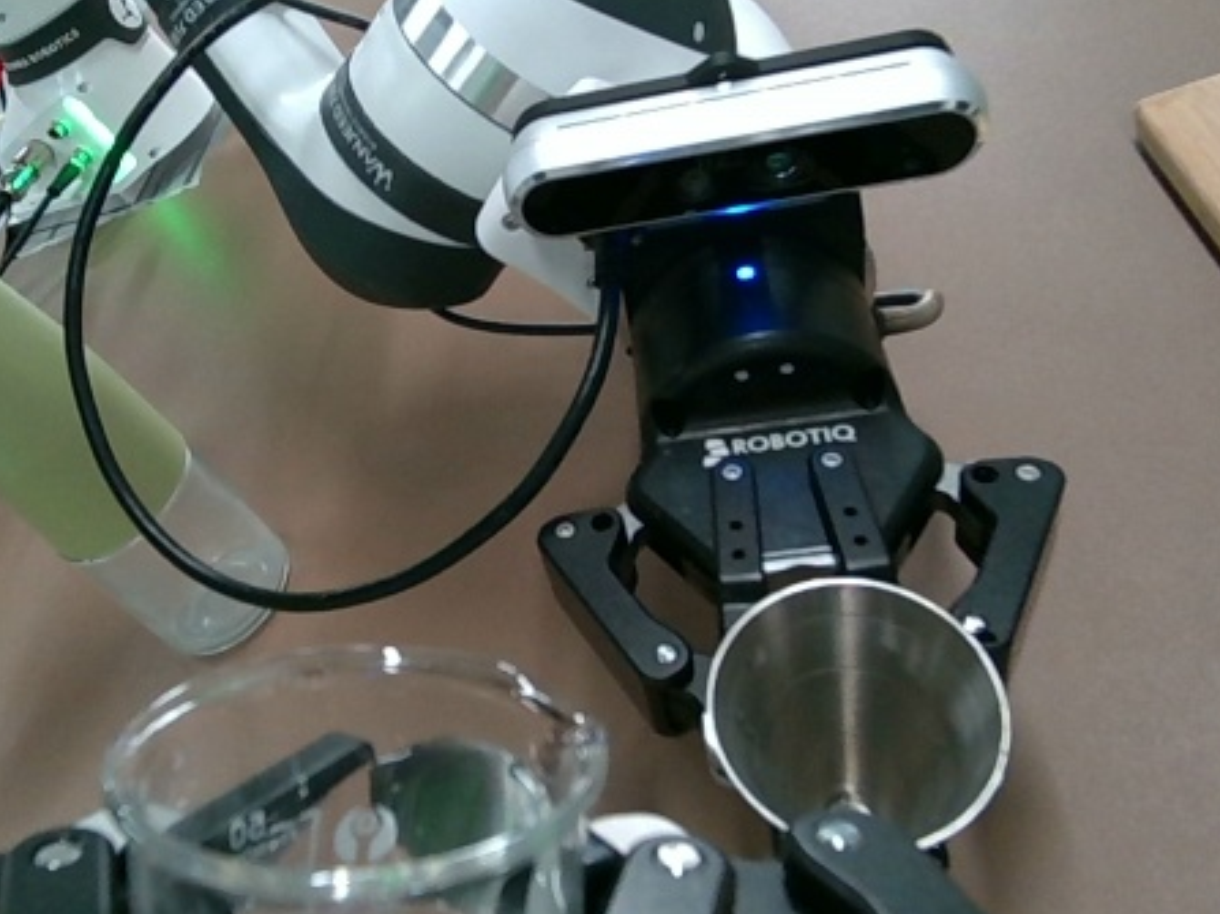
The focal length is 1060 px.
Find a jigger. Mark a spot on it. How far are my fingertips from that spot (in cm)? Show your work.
Where the fingertips would meet: pixel (401, 763), depth ~ 16.4 cm
Jigger: pixel (855, 699), depth ~ 23.6 cm
Forward = object depth - fingertip depth = 23.6 - 16.4 = 7.2 cm
Right of the fingertips ~ 9.7 cm
Down from the fingertips ~ 1.2 cm
Total distance = sqrt(forward**2 + right**2 + down**2) = sqrt(7.2**2 + 9.7**2 + 1.2**2) = 12.1 cm
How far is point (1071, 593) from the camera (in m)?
0.336
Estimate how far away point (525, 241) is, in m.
0.294
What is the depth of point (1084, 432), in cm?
37.1
